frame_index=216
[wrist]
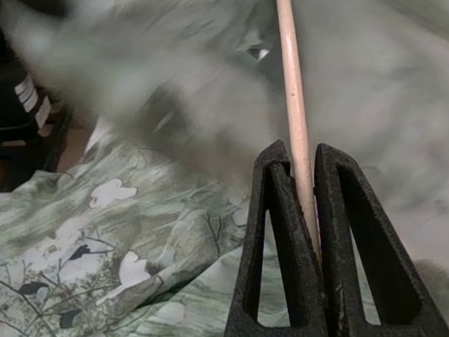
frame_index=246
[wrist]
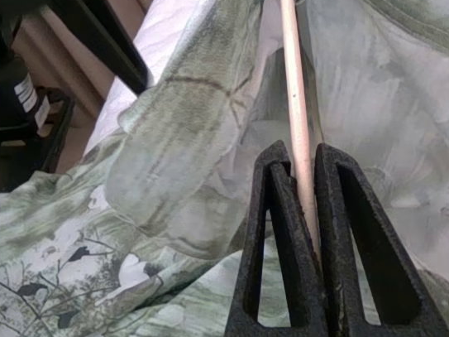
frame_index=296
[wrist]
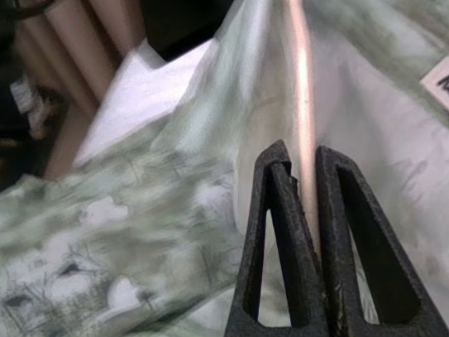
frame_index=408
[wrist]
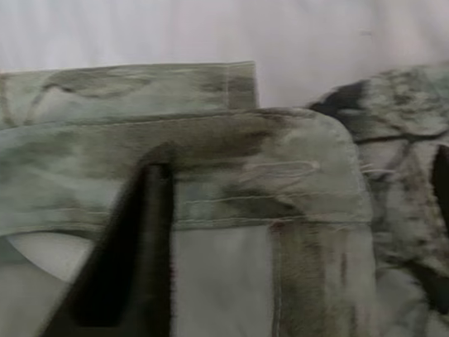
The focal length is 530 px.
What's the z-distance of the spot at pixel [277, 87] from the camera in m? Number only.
0.202

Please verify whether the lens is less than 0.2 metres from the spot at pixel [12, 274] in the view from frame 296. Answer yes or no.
no

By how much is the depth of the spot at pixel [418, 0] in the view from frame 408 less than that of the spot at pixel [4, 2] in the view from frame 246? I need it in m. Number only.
0.108

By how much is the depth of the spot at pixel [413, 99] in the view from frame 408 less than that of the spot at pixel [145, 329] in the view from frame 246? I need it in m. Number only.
0.160

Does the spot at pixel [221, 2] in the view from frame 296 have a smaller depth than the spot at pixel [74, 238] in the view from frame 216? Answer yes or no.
yes

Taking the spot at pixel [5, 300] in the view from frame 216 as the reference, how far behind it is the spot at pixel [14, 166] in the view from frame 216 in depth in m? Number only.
0.208

